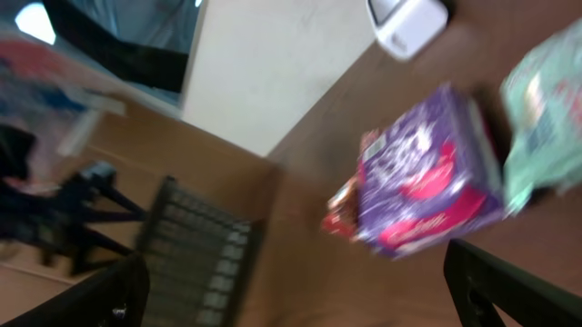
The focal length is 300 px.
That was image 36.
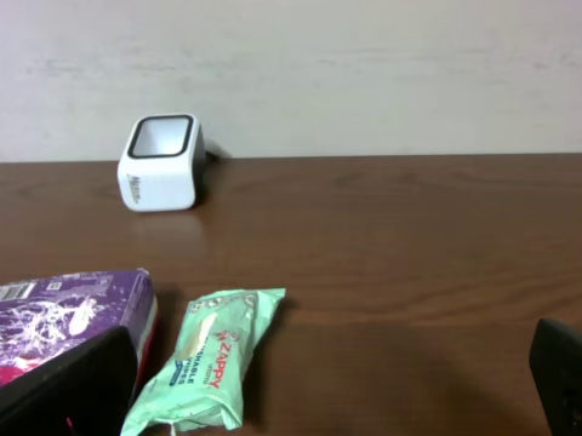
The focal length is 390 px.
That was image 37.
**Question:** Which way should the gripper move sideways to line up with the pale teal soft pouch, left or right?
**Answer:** left

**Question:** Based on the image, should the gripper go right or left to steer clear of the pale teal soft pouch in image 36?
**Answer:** left

